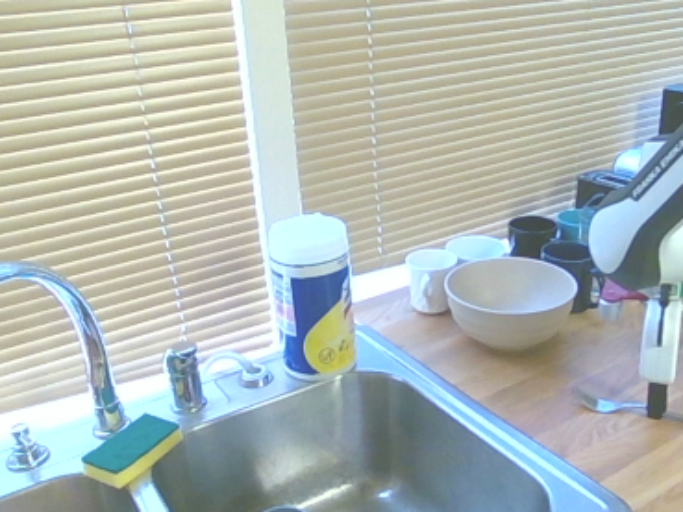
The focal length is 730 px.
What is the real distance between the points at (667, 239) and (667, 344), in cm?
16.6
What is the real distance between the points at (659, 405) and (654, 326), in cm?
16.4
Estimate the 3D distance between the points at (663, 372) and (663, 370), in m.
0.002
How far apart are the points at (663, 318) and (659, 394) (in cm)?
15.7
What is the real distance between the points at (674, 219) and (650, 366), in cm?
22.4
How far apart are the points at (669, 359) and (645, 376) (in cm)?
3.2
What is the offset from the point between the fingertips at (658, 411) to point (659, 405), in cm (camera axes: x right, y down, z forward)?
-0.6, -1.0, -1.9
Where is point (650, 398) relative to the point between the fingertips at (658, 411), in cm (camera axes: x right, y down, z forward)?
-1.7, -2.0, -1.9
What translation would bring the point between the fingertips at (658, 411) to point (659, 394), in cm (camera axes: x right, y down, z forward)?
-0.9, -2.5, -2.8
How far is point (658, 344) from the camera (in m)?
0.763
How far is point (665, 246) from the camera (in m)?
0.656
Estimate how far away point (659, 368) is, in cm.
77.3
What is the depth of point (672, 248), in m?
0.664
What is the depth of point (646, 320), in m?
0.773
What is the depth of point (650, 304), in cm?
80.1
